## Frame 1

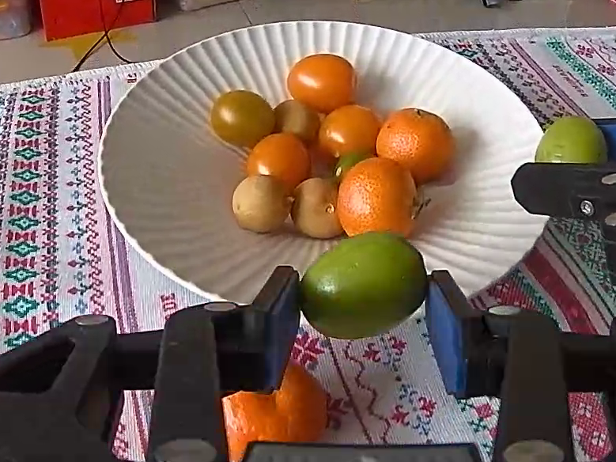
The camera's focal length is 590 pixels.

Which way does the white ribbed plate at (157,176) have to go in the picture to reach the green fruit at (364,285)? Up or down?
down
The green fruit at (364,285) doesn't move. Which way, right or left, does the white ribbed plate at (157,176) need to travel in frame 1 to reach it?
right
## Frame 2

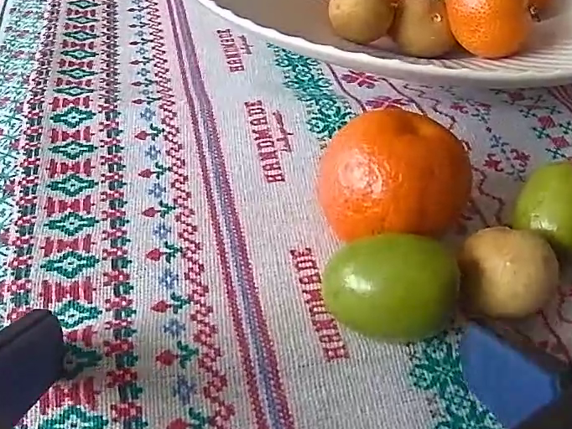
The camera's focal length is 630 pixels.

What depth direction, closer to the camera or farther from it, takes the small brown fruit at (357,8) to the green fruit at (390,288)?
closer
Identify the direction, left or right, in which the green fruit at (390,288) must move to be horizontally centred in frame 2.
left
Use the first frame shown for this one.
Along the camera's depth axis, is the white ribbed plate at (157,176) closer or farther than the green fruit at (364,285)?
farther
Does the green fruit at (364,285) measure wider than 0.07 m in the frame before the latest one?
No.
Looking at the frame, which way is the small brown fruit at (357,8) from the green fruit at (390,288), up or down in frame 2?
up
